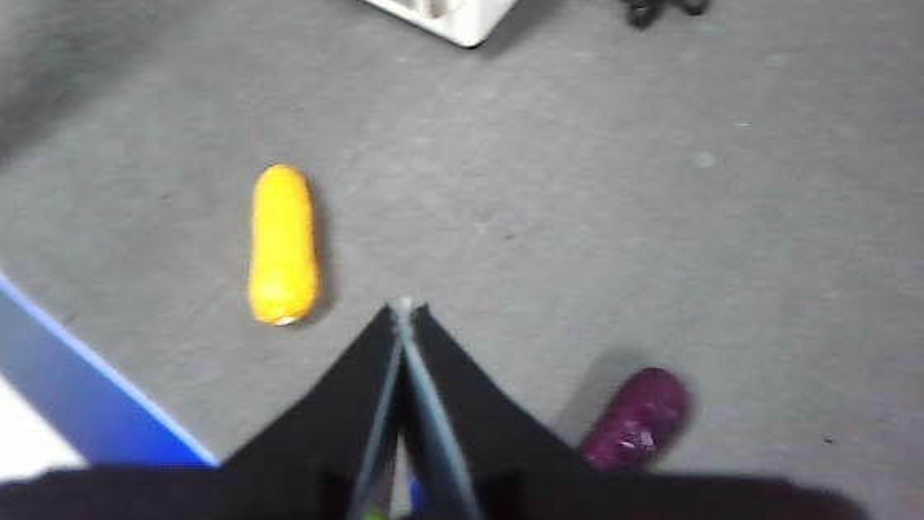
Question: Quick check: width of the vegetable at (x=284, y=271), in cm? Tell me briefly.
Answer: The physical width of the vegetable at (x=284, y=271) comes out to 4.3 cm.

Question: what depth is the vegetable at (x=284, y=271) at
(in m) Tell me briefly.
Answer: Looking through the camera, the vegetable at (x=284, y=271) is about 0.515 m away.

